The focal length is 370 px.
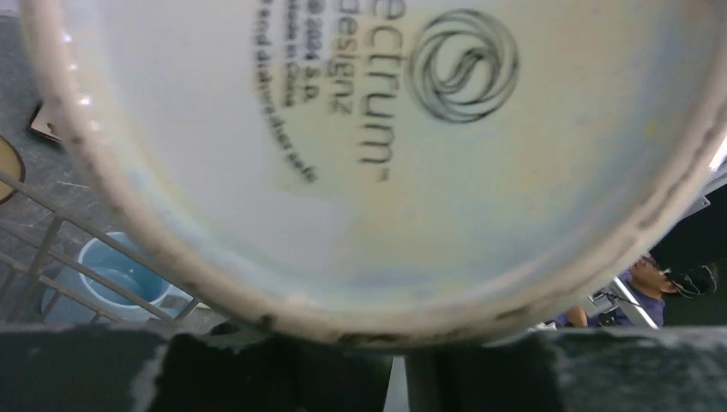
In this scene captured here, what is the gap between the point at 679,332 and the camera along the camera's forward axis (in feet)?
0.11

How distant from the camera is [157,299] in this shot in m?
0.39

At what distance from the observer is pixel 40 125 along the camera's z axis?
0.47 meters

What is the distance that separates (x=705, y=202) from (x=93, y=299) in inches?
42.94

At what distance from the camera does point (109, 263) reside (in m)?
0.41

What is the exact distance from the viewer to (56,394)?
3.0cm

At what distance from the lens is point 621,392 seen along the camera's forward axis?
30mm

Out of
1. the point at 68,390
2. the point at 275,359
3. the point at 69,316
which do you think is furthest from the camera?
the point at 69,316

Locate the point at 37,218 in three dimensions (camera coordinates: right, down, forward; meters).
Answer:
(-0.385, 0.013, 0.424)

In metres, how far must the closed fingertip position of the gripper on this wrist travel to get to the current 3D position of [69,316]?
0.41

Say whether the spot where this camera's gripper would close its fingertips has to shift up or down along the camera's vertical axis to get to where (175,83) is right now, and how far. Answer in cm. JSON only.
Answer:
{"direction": "up", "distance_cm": 3.5}

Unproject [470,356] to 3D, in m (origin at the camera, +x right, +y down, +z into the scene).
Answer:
(0.014, 0.020, 0.050)

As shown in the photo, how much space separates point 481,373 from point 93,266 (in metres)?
0.46

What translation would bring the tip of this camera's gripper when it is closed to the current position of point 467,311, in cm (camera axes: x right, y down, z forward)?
(1.5, -0.5, -10.1)

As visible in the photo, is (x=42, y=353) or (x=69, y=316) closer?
(x=42, y=353)

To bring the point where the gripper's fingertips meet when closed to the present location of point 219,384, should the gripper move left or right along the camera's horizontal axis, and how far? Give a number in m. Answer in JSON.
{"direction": "left", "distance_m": 0.017}

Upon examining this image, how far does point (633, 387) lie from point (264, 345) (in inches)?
1.79

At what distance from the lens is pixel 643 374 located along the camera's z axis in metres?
0.03

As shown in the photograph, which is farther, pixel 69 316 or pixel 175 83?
pixel 69 316

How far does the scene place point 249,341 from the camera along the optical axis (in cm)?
5.2

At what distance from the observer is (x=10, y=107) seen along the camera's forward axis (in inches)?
18.98

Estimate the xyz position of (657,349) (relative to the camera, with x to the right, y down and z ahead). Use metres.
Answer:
(0.026, 0.013, 0.032)

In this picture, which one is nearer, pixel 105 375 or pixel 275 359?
pixel 105 375

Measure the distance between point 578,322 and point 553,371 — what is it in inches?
41.91

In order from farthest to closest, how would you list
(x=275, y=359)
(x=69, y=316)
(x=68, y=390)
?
(x=69, y=316)
(x=275, y=359)
(x=68, y=390)

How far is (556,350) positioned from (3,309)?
49.8 cm

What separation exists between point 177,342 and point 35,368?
0.036 ft
